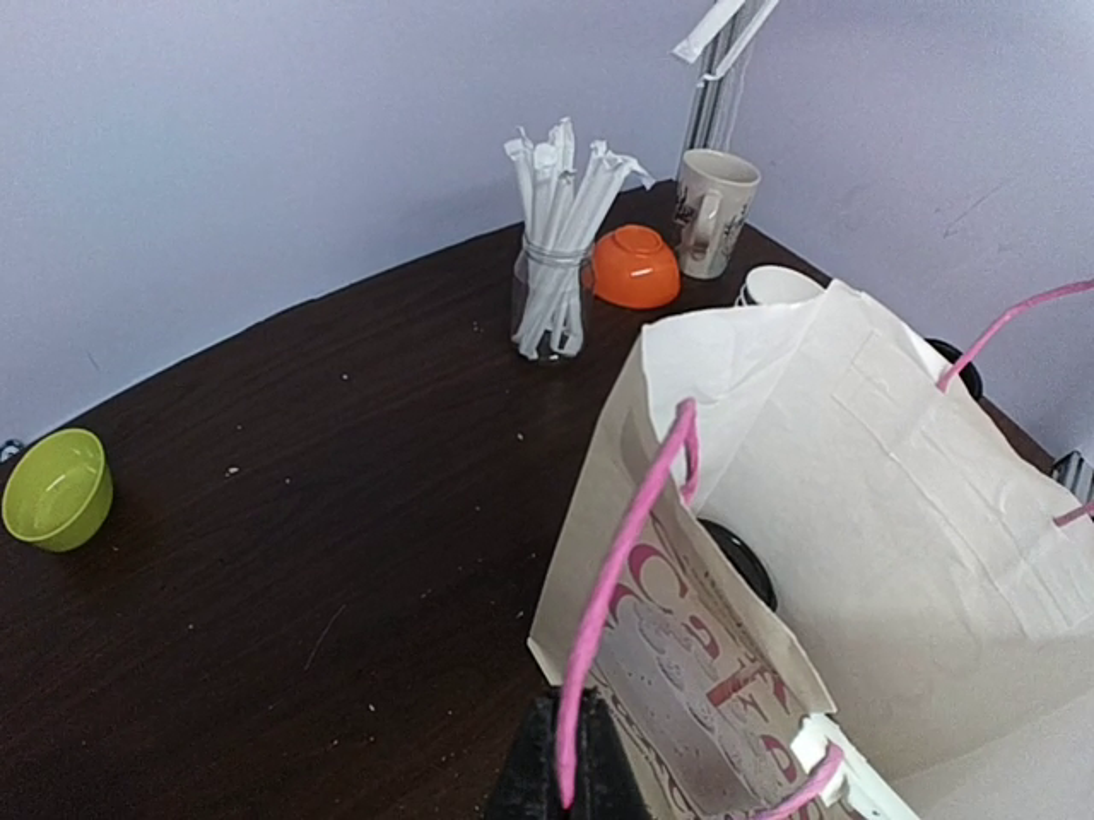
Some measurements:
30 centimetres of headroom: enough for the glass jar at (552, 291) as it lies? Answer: Yep
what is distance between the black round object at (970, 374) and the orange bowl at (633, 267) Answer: 39.1 centimetres
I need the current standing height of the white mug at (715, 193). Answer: 13.9 centimetres
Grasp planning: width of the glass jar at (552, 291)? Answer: 7.0 centimetres
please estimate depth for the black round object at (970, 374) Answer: 51.1 centimetres
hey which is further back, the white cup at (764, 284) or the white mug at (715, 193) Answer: The white mug
